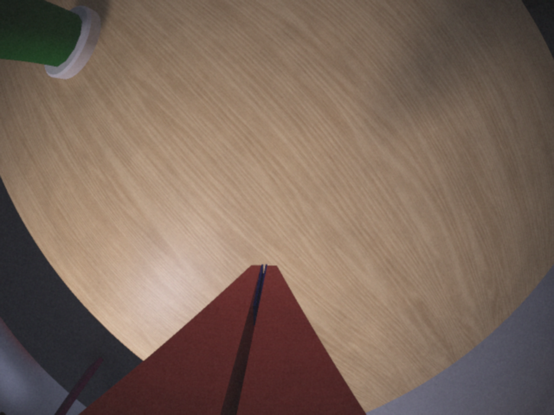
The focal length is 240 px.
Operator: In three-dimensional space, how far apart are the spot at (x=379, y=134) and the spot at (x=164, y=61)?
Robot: Somewhere around 7.9 inches.
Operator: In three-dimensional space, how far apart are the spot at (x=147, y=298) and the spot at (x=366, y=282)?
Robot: Somewhere around 9.8 inches.
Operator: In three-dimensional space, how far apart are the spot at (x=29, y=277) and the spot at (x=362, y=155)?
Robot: Somewhere around 97.4 inches.
